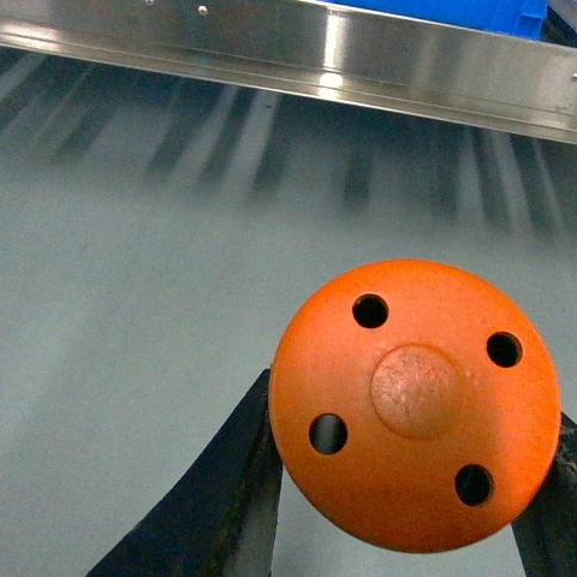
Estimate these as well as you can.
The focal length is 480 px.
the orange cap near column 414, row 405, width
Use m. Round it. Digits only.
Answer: 0.04
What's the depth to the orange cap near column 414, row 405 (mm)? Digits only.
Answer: 70
